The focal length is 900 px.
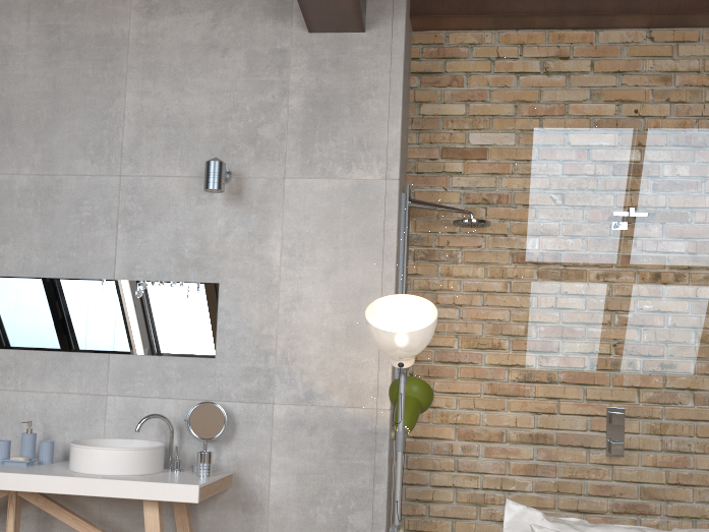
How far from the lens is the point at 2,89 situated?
481 cm

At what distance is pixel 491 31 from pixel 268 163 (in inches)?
52.5

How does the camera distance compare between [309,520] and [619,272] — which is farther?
[309,520]

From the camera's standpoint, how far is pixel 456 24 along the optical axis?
3.87 meters

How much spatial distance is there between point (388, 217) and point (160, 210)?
139 cm

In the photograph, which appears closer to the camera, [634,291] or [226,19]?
[634,291]

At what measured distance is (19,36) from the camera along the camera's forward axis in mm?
4831

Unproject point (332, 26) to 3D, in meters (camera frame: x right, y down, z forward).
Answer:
(-0.11, -1.19, 4.54)

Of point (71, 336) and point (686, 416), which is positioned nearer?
point (686, 416)

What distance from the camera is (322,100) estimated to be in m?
4.57

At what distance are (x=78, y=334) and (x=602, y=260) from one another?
2614mm

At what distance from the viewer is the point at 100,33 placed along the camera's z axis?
477cm

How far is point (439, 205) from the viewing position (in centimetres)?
379

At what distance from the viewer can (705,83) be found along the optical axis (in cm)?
370

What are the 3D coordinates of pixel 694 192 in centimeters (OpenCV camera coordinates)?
(137, -29, 366)

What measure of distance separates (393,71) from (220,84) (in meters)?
1.15

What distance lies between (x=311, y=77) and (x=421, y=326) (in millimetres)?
1776

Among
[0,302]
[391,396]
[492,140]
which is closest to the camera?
[391,396]

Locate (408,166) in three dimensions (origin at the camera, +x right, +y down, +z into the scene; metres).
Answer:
(0.23, -0.42, 3.83)

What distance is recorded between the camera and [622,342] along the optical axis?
363 cm

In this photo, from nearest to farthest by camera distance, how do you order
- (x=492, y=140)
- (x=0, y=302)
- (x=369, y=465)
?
1. (x=492, y=140)
2. (x=369, y=465)
3. (x=0, y=302)

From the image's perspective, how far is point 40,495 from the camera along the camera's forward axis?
4253 mm

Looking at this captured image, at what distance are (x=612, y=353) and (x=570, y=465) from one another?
1.58 feet
